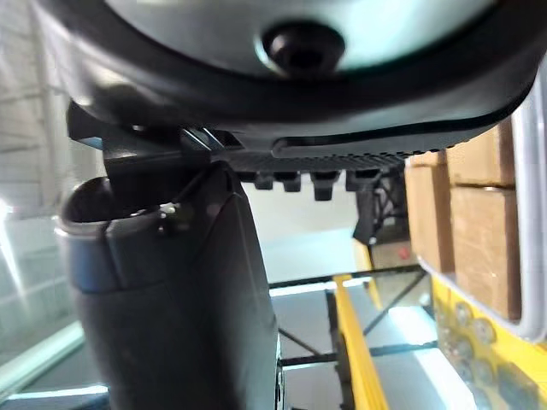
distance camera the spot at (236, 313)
7.0 centimeters

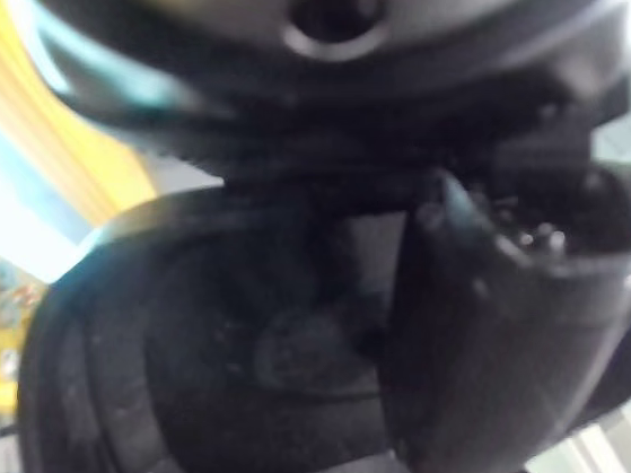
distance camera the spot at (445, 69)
4.5 centimeters

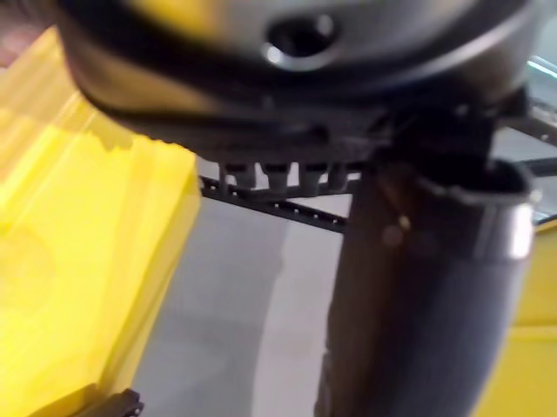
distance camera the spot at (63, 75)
14.0 centimeters

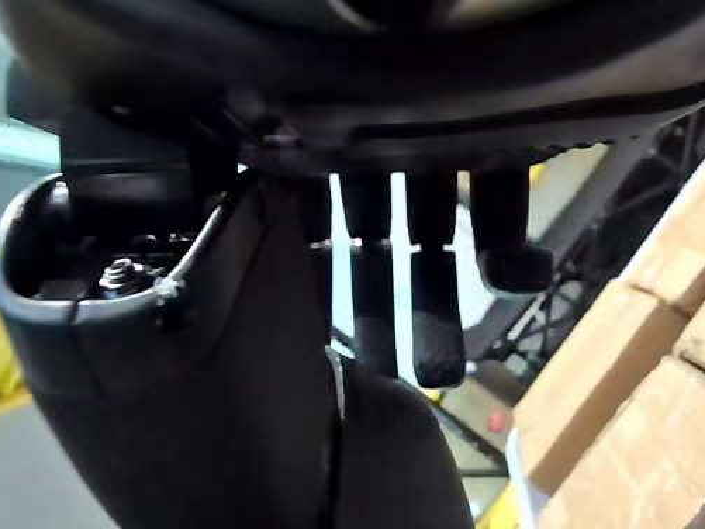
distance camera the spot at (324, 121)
6.0 centimeters

